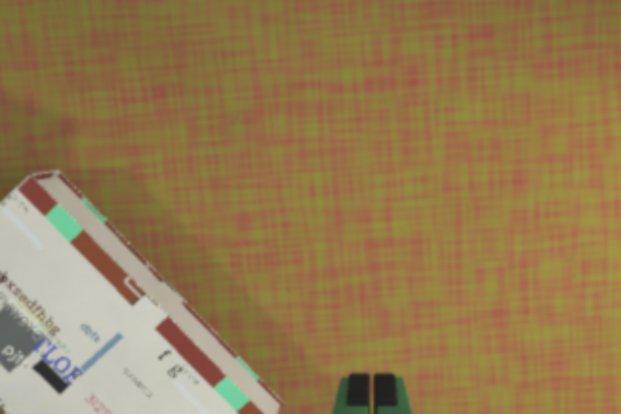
Prompt: So is the book left of the fingers, or right of them? Tell me briefly.
Response: Should be left.

Prompt: Would moving the gripper 4.4 centimeters in its pointing direction leave it still before the book? Yes or no?
Response: Yes

Prompt: Looking at the gripper, is the surface at 547,277 off to its left or its right? Tell me briefly.
Response: My answer: right.

Prompt: sideways move needed to align with the surface at 505,220? No need to be exact. Answer in a sentence.
Response: That's 7 centimeters right.

Prompt: How far away along the pointing direction is the surface at 505,220 from the gripper fingertips? No need to be exact. Tell me briefly.
Response: Around 12 centimeters to go.

